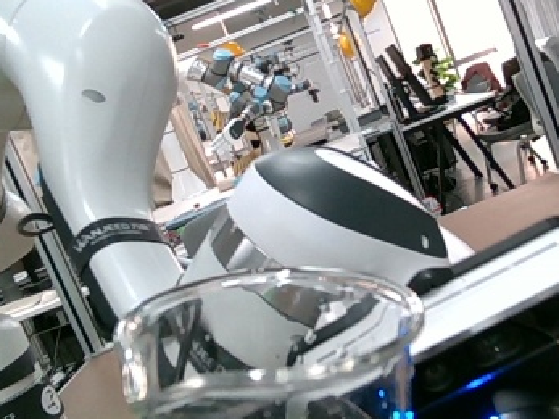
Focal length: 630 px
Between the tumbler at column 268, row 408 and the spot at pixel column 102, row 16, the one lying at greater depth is the spot at pixel column 102, row 16.
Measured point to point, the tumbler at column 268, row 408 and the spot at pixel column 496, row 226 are 115 centimeters apart.
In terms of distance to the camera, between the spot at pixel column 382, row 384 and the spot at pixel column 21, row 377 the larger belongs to the spot at pixel column 21, row 377.
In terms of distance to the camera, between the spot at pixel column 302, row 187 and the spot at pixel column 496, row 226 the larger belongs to the spot at pixel column 496, row 226.
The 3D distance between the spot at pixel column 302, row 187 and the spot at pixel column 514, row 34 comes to 123 centimeters.
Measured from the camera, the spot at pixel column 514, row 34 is 130 centimeters away.
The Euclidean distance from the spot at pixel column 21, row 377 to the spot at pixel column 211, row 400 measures 76 centimeters.
